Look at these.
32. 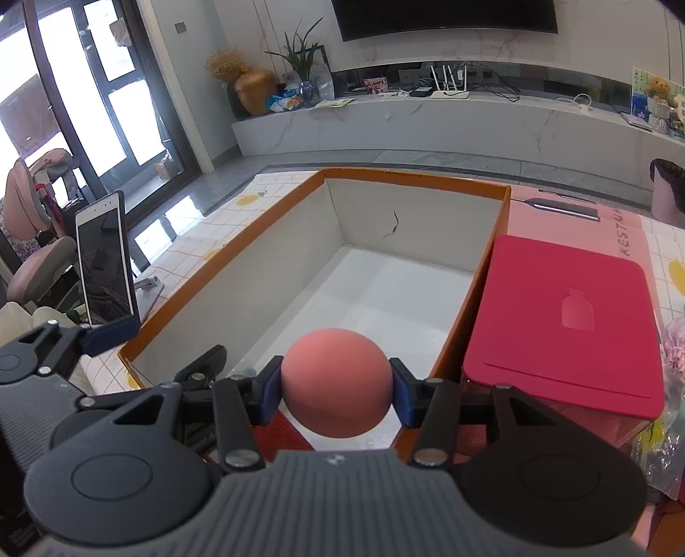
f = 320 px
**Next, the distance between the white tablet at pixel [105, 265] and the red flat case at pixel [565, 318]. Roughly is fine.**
526 mm

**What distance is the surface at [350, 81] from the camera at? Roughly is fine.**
1767 mm

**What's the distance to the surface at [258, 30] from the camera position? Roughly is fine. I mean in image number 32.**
1701 mm

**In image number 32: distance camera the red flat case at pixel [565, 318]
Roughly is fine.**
146 mm

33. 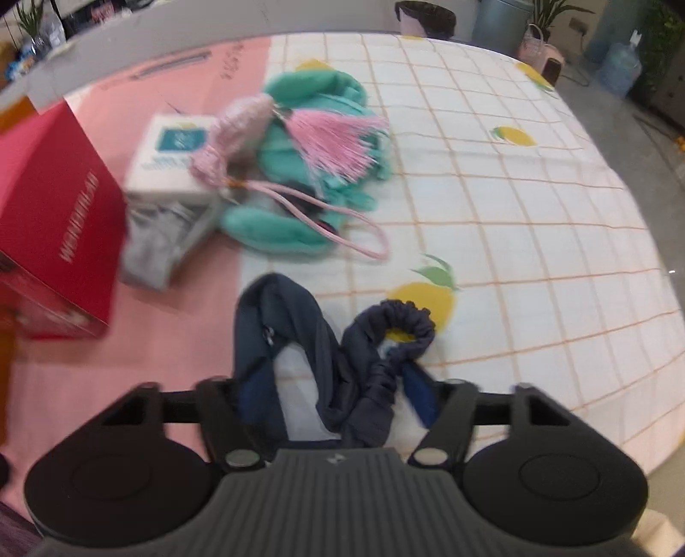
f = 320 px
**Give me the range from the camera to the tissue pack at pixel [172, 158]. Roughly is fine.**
195 mm

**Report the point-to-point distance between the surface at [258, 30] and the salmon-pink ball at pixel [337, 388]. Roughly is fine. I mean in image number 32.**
2529 mm

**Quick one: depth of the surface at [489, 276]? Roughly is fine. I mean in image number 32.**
182 mm

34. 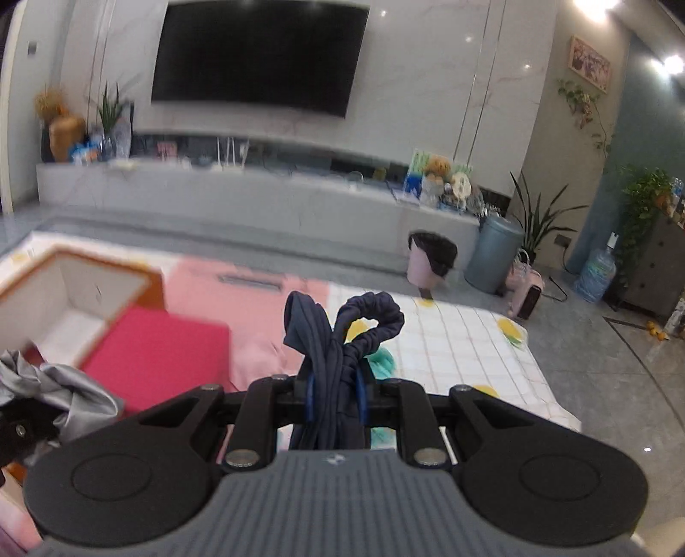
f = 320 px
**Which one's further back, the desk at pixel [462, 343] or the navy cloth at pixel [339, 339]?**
The desk

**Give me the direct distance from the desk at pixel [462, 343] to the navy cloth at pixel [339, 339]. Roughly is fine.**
464 mm

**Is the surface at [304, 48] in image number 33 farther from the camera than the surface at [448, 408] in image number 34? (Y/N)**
Y

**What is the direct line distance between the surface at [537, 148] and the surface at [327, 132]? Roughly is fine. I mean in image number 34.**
1384 mm

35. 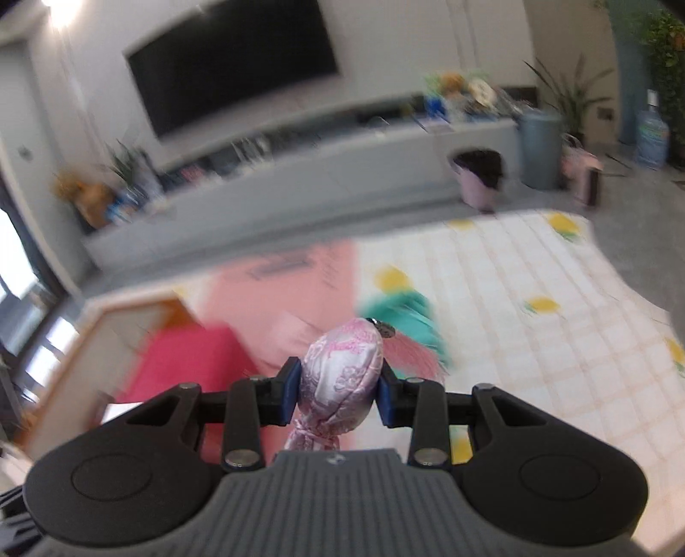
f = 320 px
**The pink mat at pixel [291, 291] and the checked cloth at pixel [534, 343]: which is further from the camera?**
The pink mat

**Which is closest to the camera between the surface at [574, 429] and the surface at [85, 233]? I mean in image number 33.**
The surface at [574, 429]

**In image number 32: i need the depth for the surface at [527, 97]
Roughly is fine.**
1200 mm

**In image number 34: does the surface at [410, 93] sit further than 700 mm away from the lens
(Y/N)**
Y

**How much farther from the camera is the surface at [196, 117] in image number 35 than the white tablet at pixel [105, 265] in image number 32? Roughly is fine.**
1207 mm

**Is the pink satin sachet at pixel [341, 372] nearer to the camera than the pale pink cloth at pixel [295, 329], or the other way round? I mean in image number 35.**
The pink satin sachet

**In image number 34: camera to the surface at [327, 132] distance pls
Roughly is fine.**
1711 mm

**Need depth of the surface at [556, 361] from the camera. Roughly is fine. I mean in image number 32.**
131 mm

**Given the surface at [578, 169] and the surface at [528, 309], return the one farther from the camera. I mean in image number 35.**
The surface at [578, 169]

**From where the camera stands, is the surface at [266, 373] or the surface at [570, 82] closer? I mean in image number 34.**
The surface at [266, 373]

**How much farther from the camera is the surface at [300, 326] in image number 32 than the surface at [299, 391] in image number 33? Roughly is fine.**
167 mm

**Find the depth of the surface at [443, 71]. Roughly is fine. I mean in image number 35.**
1439 mm

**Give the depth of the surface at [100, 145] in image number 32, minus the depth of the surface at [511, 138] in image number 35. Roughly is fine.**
657 mm

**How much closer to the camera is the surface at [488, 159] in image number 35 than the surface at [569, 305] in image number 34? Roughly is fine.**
584 mm

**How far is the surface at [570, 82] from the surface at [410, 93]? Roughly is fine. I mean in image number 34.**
1205 mm

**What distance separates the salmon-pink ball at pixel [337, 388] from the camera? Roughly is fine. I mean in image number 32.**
112 mm

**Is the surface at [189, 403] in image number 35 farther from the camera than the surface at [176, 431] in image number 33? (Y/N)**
N

